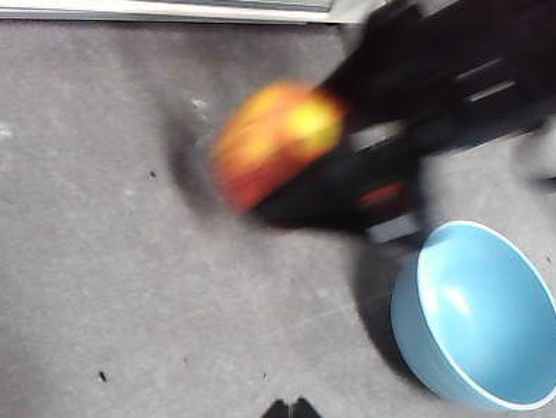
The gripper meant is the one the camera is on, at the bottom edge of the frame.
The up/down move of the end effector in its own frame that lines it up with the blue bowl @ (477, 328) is 0.132 m down.
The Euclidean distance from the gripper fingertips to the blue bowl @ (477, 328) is 0.355 m.
